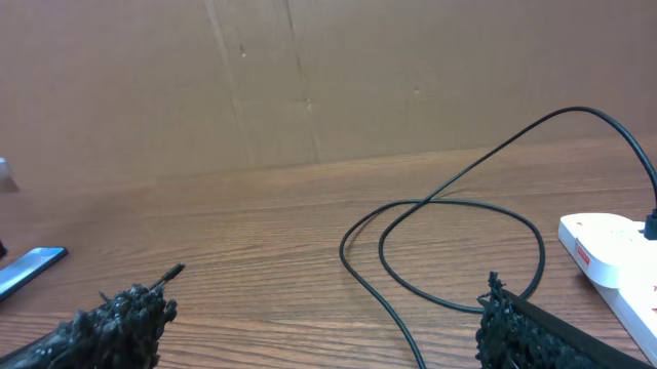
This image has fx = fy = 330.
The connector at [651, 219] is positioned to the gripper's right.
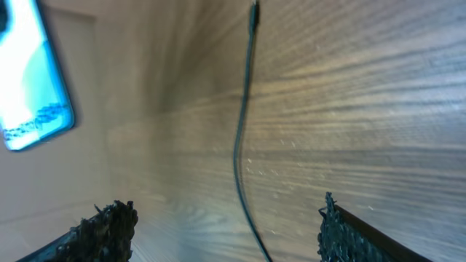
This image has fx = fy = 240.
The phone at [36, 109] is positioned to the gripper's left.
